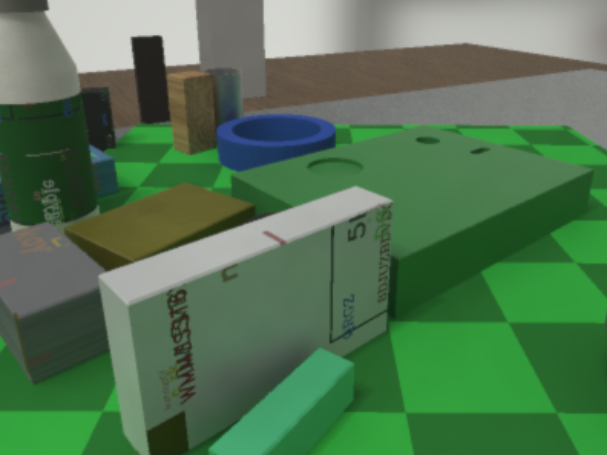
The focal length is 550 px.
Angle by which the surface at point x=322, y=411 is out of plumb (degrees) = 0
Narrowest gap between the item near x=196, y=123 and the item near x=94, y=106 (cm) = 5.3
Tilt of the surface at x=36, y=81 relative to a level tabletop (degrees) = 89
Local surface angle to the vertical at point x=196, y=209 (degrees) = 90
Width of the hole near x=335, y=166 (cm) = 3.6
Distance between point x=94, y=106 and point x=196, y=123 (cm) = 9.1
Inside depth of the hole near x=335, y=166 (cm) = 0.3
